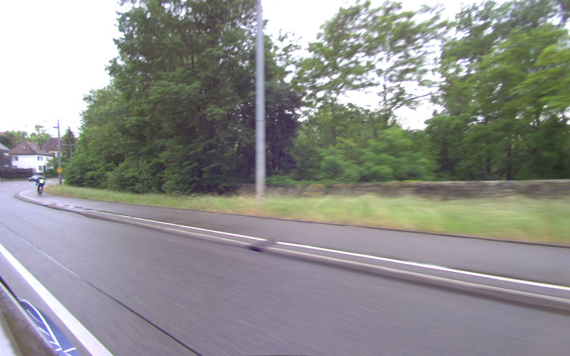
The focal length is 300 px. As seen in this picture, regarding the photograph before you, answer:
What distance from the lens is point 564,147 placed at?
50.6ft

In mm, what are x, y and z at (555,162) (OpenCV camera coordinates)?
(14554, -761, 15716)

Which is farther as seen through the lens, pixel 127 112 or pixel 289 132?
pixel 127 112

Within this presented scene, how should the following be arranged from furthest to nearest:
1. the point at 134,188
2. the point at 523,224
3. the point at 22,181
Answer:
the point at 22,181, the point at 134,188, the point at 523,224

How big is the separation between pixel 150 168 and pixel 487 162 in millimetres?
30192

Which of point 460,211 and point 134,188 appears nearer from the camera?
point 460,211

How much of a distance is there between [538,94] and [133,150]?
32.0 meters

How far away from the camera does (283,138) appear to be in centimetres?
2057

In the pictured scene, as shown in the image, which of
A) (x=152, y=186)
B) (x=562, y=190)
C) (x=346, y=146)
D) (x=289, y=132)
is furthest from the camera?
(x=346, y=146)

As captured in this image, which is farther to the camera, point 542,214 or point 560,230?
point 542,214

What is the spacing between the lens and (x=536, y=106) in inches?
692

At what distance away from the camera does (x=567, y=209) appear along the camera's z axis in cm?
689

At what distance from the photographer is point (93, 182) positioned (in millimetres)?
35476

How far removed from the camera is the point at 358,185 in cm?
1354

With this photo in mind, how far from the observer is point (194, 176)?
59.2ft

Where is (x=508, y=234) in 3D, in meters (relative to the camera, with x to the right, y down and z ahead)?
(4.67, 1.14, 6.05)

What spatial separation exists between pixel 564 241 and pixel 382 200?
4.73 meters

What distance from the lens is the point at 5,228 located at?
32.9 feet

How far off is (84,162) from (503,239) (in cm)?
4317

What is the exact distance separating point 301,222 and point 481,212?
15.4 feet

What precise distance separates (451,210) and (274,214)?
536cm

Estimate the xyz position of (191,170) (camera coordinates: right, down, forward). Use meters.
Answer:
(-5.37, -0.41, 17.76)

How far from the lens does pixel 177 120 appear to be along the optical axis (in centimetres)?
1721
